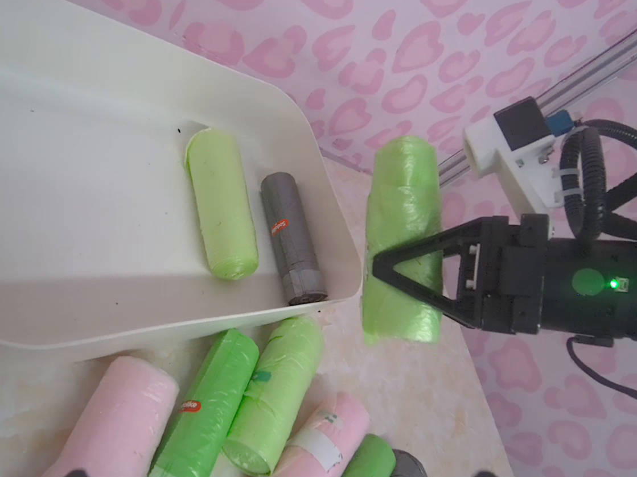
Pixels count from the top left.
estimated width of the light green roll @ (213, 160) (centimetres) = 5.0
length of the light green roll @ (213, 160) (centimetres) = 14.8
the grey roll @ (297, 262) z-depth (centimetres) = 40.7
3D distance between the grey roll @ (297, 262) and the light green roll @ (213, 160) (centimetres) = 12.9
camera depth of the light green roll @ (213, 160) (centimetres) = 37.9
